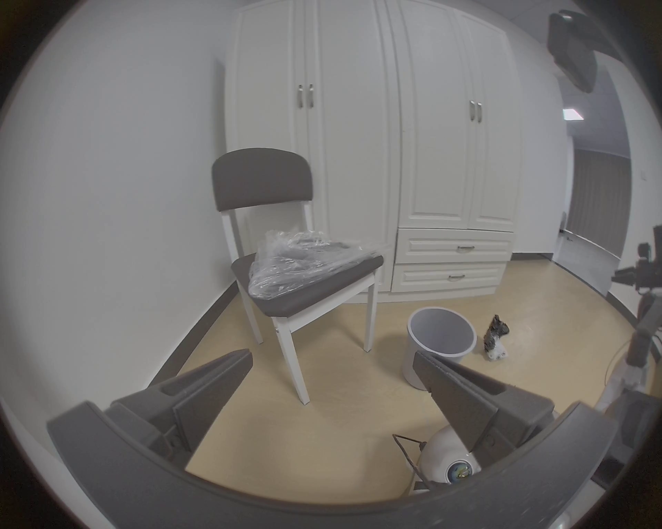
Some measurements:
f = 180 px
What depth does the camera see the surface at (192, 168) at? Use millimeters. Approx. 705 millimeters
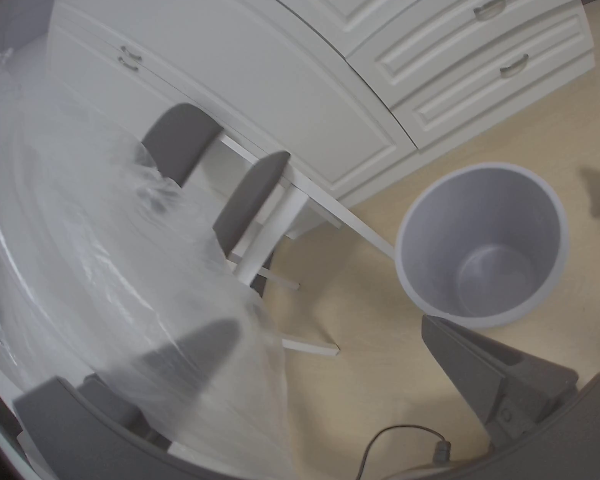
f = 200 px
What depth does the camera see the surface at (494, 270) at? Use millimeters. Approx. 294 millimeters
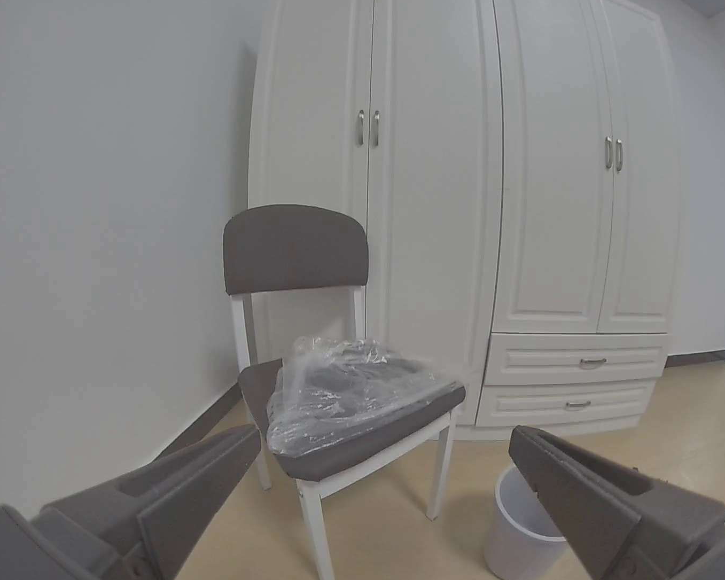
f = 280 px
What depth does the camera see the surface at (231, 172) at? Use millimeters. Approx. 1076 millimeters
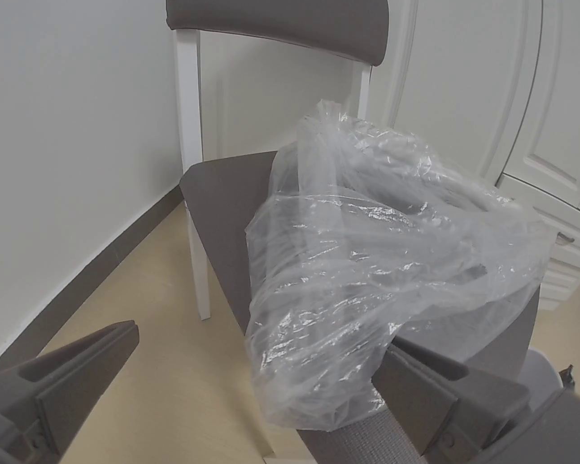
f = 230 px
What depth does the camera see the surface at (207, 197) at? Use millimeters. Approx. 220 millimeters
